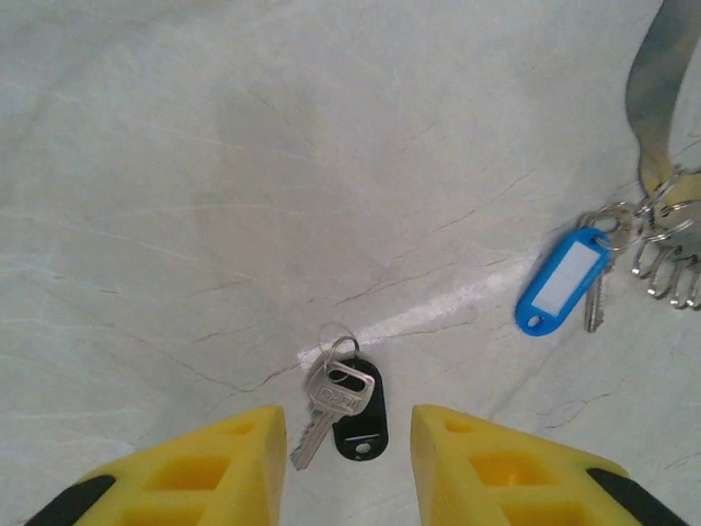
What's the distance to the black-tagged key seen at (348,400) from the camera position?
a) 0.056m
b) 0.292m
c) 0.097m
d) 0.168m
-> d) 0.168m
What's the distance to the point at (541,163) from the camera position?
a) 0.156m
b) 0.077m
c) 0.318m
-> a) 0.156m
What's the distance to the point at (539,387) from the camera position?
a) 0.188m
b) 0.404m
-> a) 0.188m
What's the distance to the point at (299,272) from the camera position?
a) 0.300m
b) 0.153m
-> b) 0.153m
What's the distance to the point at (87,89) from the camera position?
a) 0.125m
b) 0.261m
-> a) 0.125m
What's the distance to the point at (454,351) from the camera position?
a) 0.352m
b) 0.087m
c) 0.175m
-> c) 0.175m
